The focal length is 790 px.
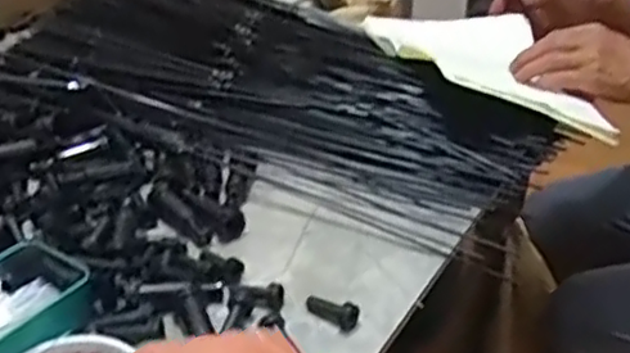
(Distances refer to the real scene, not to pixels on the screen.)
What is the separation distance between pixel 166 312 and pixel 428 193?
0.27 meters

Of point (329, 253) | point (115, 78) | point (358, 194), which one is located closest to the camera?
point (329, 253)

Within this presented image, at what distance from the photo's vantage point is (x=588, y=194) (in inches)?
47.83

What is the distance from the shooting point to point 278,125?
0.77 meters

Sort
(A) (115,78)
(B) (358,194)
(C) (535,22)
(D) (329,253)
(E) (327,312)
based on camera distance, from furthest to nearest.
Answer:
(C) (535,22) → (A) (115,78) → (B) (358,194) → (D) (329,253) → (E) (327,312)

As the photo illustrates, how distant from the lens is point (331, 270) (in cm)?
61.3

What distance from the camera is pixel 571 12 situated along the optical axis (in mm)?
1027

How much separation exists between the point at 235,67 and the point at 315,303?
1.102ft

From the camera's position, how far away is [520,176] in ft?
2.38

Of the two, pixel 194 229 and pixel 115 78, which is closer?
pixel 194 229

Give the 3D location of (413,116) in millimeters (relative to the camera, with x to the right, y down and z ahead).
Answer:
(95, -58, 764)

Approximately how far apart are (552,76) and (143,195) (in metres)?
0.46

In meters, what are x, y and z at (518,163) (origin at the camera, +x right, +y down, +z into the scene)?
(0.189, -0.012, 0.724)

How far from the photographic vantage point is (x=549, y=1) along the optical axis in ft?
3.37

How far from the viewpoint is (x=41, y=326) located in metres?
0.53

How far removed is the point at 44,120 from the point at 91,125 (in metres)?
0.06

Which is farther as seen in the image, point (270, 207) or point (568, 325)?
point (568, 325)

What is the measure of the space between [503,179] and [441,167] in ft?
0.19

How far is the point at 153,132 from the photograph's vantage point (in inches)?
29.44

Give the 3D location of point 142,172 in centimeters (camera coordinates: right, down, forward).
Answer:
(-15.2, -0.3, 71.8)

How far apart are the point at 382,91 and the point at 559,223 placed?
58.7 cm

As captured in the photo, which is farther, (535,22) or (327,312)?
(535,22)

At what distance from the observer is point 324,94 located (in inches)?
31.07
